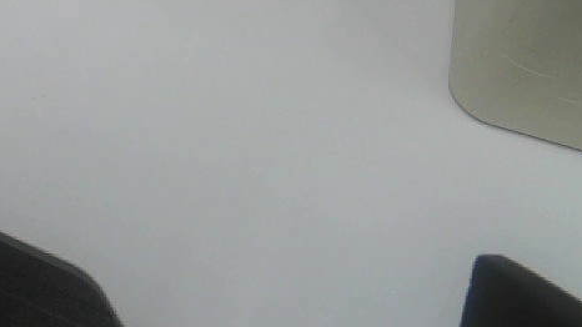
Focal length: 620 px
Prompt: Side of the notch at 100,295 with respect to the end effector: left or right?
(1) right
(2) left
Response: 2

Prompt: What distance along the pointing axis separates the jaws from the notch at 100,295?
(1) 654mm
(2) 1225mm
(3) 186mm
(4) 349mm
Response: 3

